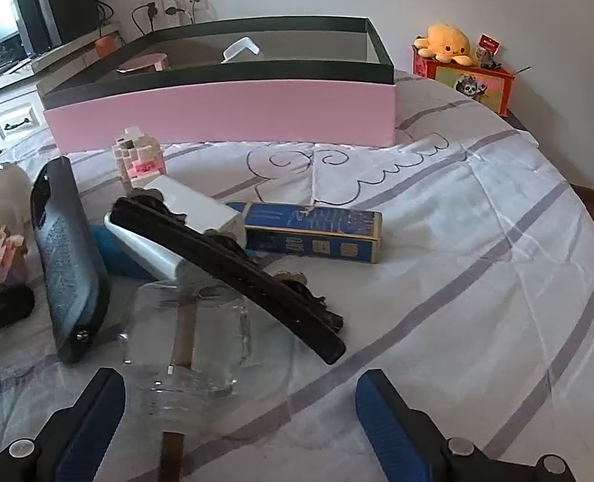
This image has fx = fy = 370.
Depth reading at the spot at (352, 415)?
[A] 7 cm [B] 11 cm
=> B
Depth difference? the spot at (549, 265) vs. the spot at (493, 411).
[A] 11 cm [B] 5 cm [C] 1 cm [D] 2 cm
=> B
Measure how far the spot at (363, 422) and the spot at (493, 411) are from each other.
[A] 5 cm [B] 9 cm
=> A
How far is the spot at (549, 265) to the spot at (292, 465)?
[A] 27 cm [B] 16 cm
=> B
